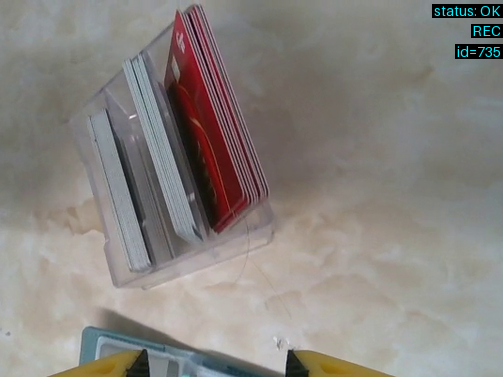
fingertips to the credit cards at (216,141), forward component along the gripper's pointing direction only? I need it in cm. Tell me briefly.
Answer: Approximately 8 centimetres.
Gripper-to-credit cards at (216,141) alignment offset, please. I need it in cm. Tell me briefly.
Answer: Just 0 centimetres to the left and 4 centimetres up.
